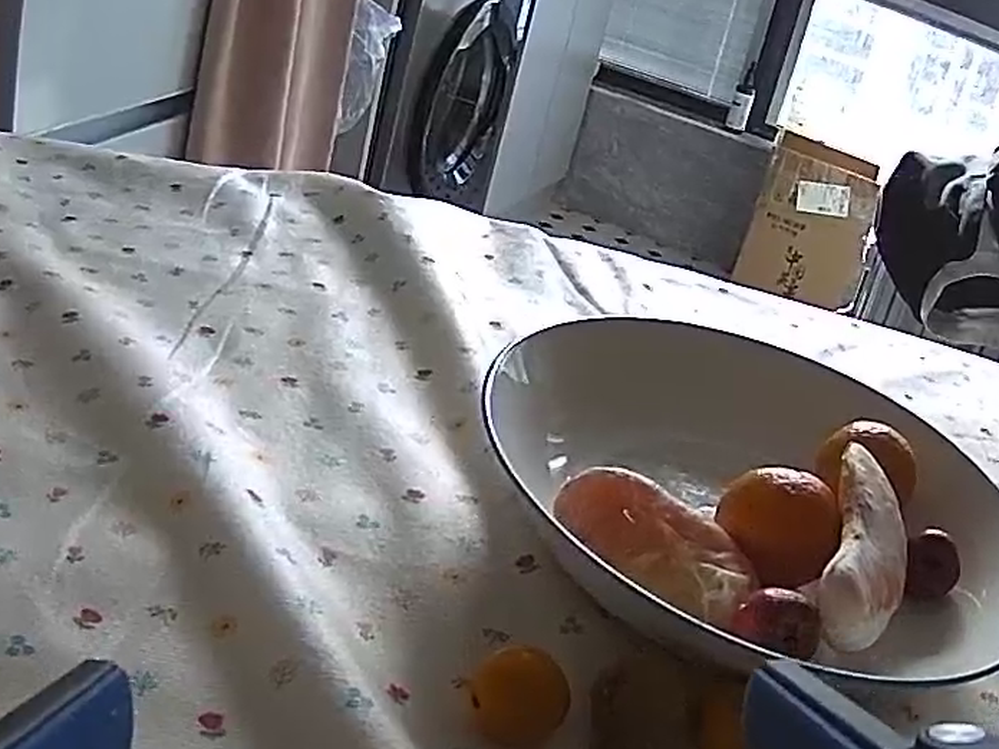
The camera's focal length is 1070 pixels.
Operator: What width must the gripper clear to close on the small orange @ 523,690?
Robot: 1.0 inches
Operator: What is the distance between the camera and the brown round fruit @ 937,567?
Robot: 13.4 inches
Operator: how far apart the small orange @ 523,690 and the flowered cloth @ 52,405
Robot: 7.4 inches
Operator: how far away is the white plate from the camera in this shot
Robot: 16.4 inches
